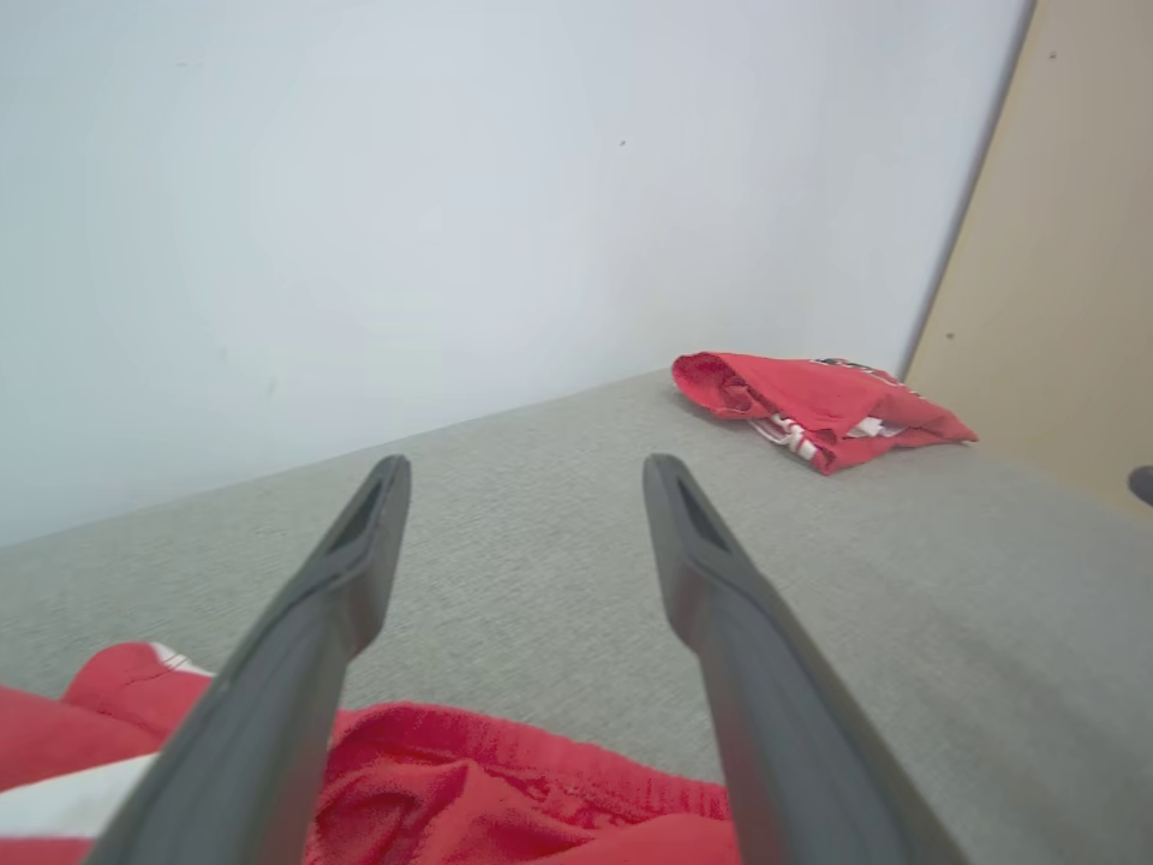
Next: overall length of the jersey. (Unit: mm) about 207 millimeters
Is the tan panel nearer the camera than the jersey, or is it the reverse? the jersey
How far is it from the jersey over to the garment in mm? about 385 millimeters
